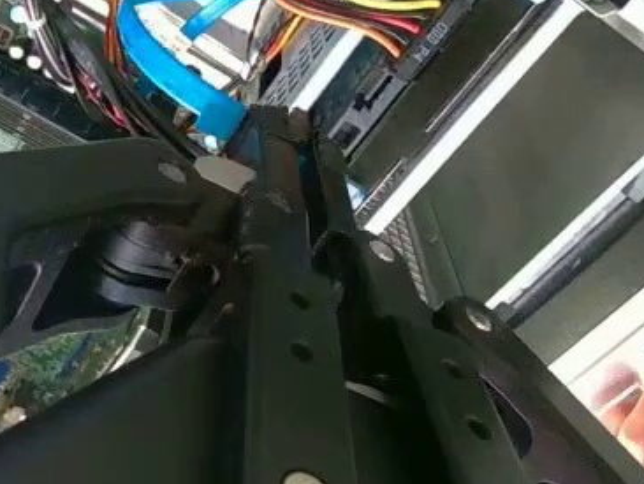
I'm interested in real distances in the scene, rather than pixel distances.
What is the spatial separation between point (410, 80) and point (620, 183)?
0.06m

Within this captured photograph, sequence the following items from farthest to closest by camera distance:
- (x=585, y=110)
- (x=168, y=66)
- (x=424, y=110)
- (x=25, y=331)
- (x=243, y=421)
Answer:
(x=585, y=110), (x=424, y=110), (x=168, y=66), (x=25, y=331), (x=243, y=421)

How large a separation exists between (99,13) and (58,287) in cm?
24.9

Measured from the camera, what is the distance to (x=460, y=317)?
122 millimetres

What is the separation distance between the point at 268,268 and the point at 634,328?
0.41 metres

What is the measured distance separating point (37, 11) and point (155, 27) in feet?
0.15

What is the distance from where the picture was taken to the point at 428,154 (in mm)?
199

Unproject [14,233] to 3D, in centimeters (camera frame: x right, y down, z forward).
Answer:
(-3.7, -0.1, 8.0)

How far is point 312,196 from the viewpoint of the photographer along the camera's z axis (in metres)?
0.14

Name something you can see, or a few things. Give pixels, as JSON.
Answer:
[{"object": "blue flat cable", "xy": [171, 71]}]

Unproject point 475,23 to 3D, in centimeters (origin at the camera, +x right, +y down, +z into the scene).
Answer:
(3.9, -5.6, 18.1)

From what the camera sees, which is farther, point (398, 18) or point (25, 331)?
point (398, 18)

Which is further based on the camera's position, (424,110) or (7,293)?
(424,110)

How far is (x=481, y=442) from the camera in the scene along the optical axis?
85mm

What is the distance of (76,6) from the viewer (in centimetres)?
31.1

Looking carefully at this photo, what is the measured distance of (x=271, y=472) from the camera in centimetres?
6.5

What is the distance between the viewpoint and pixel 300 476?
0.07 meters

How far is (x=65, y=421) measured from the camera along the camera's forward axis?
6.6cm
